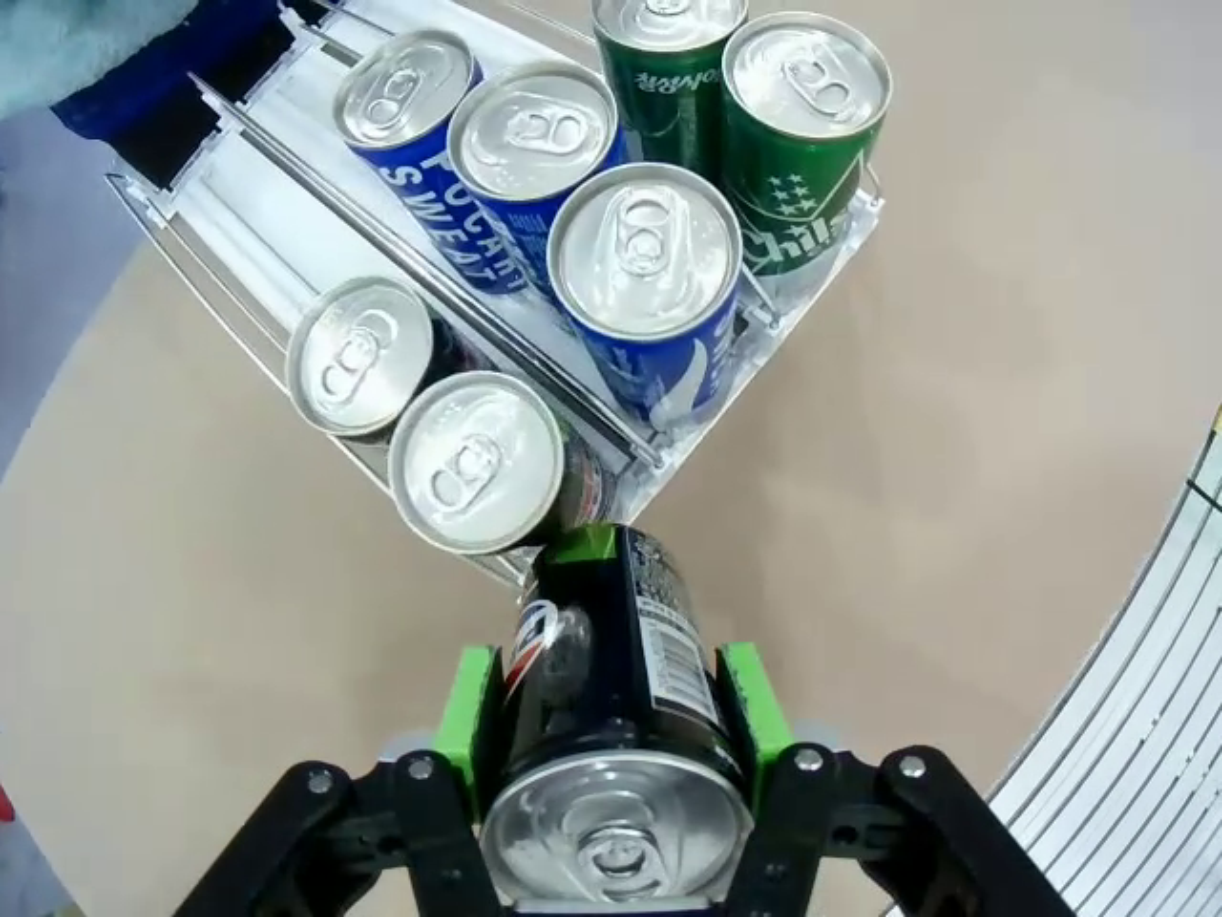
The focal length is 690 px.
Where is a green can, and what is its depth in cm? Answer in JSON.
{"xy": [808, 81], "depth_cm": 17.8}
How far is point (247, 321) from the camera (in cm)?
34.9
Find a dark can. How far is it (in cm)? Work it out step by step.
Pixel: (489, 476)
Endpoints: (395, 502), (568, 429)
Size in the image = √((568 − 395)² + (502 − 429)²) = 188 px
Actual size ≈ 5.4 cm
Depth = focal length × actual size ÷ size in the image = 690 × 5.4 ÷ 188 = 19.8 cm
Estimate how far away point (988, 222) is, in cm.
30.6
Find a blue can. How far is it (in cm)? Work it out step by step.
Pixel: (646, 243)
Endpoints: (580, 334), (742, 239)
Size in the image = √((742 − 580)² + (334 − 239)²) = 188 px
Actual size ≈ 5.0 cm
Depth = focal length × actual size ÷ size in the image = 690 × 5.0 ÷ 188 = 18.4 cm
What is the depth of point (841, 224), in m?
0.243
